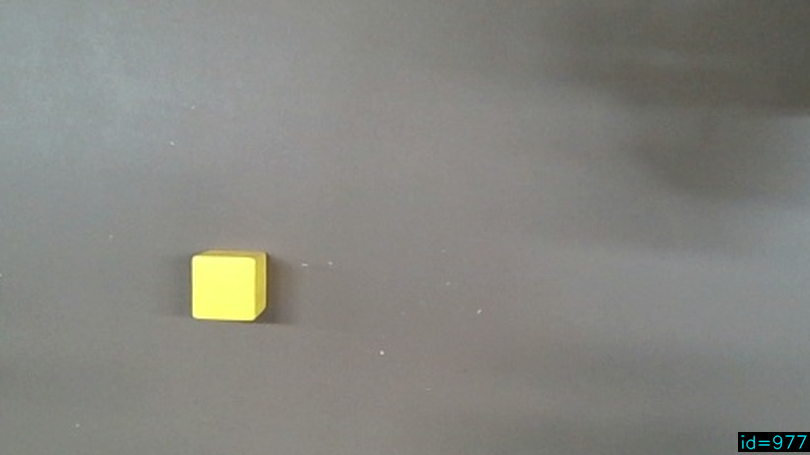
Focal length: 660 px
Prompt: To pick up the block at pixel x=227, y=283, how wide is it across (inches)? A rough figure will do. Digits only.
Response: 2

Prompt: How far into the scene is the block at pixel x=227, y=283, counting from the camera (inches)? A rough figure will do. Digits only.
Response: 20

